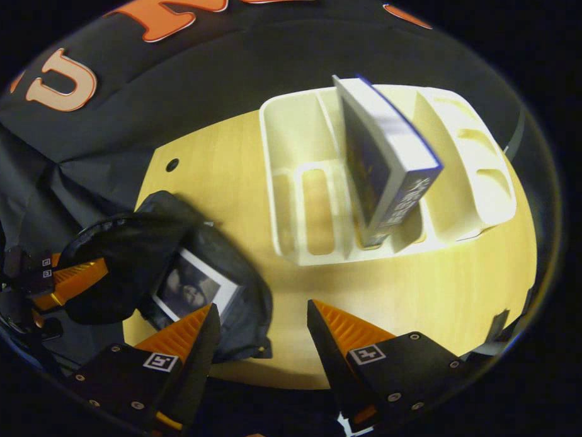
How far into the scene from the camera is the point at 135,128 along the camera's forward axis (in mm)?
447

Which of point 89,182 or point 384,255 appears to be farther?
point 89,182

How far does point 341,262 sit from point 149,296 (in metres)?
0.435

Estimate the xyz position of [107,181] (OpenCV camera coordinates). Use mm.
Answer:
(-835, -210, 628)

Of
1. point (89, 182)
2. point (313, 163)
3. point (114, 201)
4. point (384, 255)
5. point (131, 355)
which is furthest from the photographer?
point (114, 201)

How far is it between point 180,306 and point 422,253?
0.477m

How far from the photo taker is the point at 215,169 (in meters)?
0.480

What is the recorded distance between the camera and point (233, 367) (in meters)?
0.285

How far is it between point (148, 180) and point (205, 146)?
25.4 centimetres

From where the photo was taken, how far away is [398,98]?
22.3 centimetres

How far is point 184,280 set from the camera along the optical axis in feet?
1.149

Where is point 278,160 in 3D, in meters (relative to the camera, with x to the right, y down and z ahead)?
(-0.016, -0.097, 0.288)

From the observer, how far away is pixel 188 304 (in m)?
0.333

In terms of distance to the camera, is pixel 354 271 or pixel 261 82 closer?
pixel 354 271

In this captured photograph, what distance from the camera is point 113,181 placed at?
651mm

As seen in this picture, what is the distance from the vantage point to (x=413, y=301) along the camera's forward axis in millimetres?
261

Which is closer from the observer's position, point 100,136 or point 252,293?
point 252,293

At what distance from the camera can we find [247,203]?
0.413 meters

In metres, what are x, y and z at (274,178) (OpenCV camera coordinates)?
(-0.020, -0.059, 0.258)

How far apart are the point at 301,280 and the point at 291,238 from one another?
83 mm

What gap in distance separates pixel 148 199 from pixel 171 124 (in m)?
0.304

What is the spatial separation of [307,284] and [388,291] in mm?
142

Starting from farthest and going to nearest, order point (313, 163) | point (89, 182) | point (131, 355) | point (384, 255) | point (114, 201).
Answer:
point (114, 201) → point (89, 182) → point (313, 163) → point (384, 255) → point (131, 355)
